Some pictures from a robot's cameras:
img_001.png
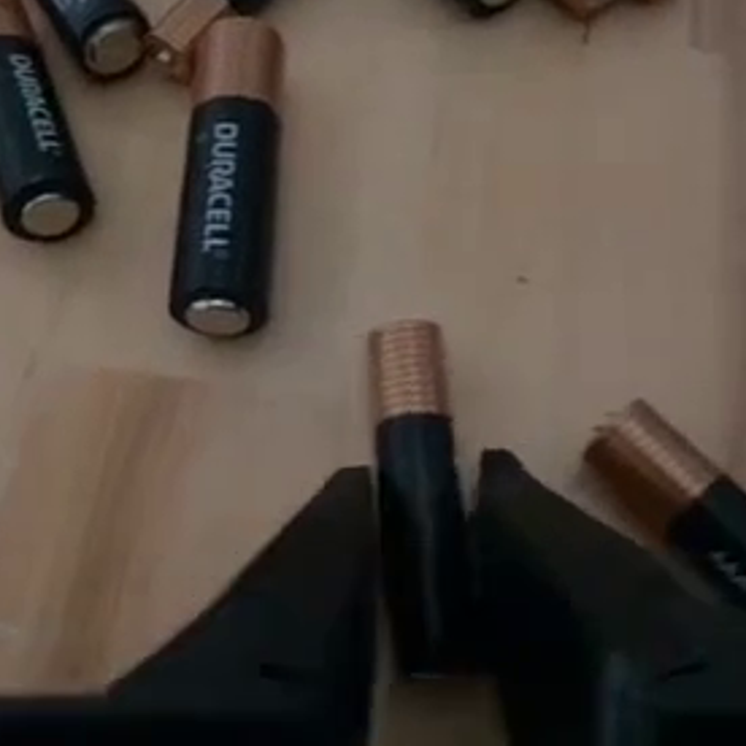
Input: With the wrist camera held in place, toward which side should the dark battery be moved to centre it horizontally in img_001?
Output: Right
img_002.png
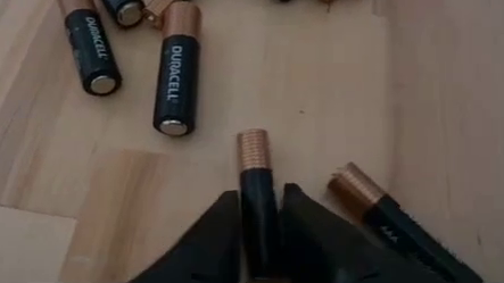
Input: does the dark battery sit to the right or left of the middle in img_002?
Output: Left
